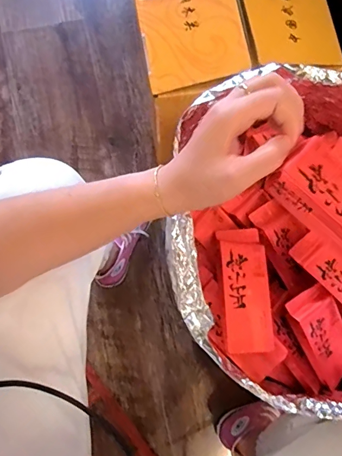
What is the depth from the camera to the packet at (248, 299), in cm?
46.2
